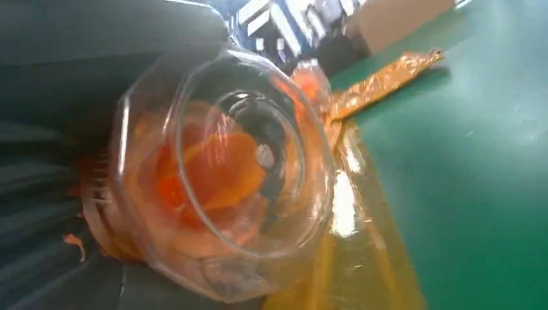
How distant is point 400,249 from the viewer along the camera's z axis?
4.46 inches

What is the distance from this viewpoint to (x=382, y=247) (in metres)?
0.120

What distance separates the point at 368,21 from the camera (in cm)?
70.0

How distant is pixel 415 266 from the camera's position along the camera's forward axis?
103mm

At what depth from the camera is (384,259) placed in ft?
0.373

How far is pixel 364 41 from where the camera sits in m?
0.719

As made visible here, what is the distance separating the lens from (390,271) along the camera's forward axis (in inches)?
4.21

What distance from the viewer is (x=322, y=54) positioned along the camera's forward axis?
0.757m
